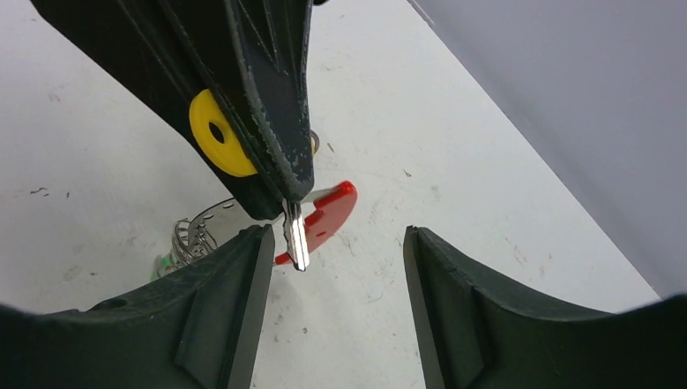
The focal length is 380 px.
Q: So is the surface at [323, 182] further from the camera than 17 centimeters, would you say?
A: yep
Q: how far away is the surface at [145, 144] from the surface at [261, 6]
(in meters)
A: 0.243 meters
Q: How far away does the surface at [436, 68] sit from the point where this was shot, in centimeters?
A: 59.0 centimeters
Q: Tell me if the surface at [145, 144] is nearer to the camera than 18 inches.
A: yep
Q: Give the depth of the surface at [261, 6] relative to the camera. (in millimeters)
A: 98 millimeters
